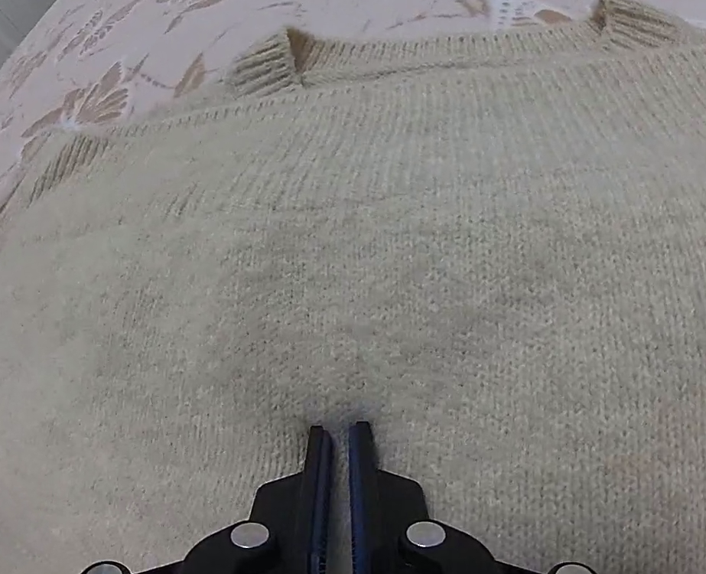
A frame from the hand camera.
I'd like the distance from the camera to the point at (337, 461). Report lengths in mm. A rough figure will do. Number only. 94
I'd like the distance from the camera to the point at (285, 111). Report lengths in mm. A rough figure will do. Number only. 172
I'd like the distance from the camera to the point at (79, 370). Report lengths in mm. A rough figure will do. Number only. 128
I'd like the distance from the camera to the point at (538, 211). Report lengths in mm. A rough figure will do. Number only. 109
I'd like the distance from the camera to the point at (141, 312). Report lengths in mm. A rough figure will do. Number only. 131
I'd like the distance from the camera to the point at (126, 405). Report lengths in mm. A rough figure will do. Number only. 116
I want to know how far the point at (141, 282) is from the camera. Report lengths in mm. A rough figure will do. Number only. 138
